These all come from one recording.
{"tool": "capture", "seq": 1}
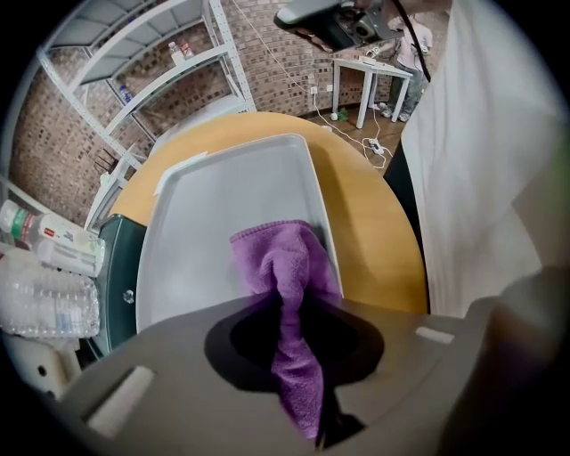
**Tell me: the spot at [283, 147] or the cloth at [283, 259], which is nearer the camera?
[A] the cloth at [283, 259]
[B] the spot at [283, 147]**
A

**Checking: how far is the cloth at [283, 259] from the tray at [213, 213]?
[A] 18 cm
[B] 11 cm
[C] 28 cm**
B

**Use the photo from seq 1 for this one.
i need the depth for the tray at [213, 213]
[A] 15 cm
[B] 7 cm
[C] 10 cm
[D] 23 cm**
A

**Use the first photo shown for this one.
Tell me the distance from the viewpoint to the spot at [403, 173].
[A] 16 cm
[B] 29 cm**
A

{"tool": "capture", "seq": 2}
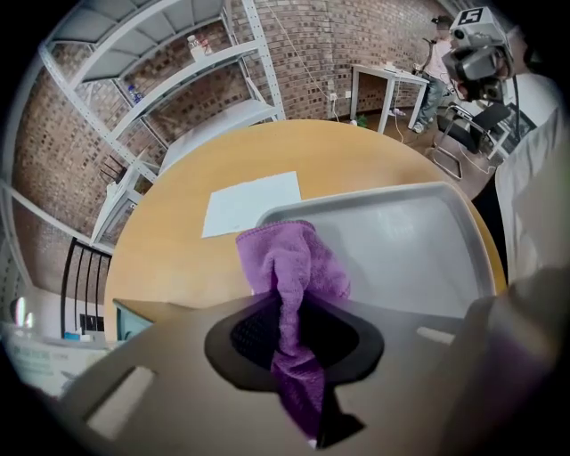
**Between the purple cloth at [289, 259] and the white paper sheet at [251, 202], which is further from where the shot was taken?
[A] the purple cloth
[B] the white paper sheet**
B

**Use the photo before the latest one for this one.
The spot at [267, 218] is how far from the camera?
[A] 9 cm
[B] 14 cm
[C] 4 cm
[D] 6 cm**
B

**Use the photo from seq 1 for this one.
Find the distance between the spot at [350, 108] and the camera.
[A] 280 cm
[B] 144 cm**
B

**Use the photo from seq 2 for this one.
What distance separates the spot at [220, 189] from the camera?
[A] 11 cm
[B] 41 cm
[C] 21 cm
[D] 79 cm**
C

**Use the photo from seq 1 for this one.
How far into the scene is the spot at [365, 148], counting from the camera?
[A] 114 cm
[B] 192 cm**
A

